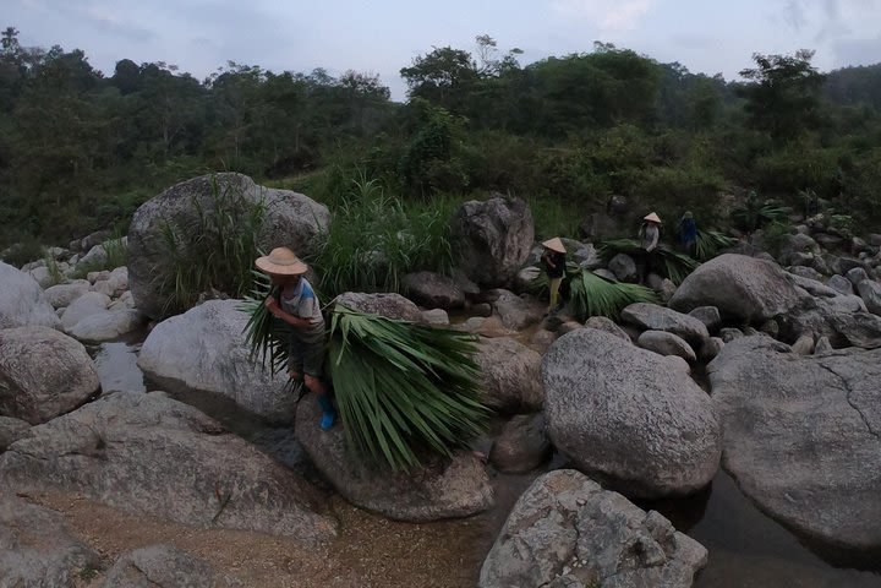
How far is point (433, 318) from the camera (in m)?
7.57
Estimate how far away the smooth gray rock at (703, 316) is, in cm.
715.2
